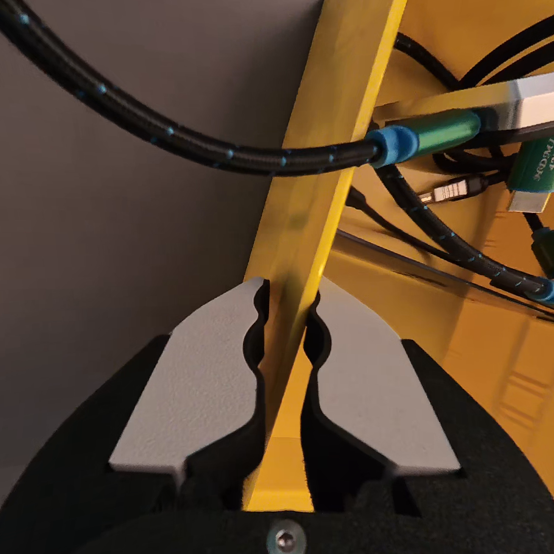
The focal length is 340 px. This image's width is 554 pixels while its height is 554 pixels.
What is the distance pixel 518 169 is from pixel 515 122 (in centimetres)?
4.7

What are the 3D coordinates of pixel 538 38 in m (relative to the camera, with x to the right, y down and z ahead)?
(0.115, -0.103, 0.153)

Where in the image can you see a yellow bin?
(341, 142)

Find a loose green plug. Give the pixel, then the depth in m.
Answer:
(539, 168), 0.137 m

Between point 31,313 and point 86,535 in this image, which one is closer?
point 86,535

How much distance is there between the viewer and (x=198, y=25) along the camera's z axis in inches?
7.04

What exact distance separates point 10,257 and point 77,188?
0.043 meters

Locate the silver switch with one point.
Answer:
(543, 104)

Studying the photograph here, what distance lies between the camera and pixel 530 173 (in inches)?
5.49

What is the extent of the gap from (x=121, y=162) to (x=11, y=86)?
0.157 feet

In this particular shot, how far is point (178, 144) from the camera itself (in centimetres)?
7.9

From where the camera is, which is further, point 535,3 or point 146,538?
point 535,3

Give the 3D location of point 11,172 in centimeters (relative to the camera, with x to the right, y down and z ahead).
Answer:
(-11.6, -4.4, 15.9)

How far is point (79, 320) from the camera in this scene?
17.5cm

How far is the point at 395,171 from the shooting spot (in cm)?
11.8

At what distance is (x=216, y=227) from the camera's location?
194 mm

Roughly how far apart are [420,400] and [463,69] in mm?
225

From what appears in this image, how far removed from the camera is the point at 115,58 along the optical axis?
6.63 inches

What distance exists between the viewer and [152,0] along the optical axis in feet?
0.560
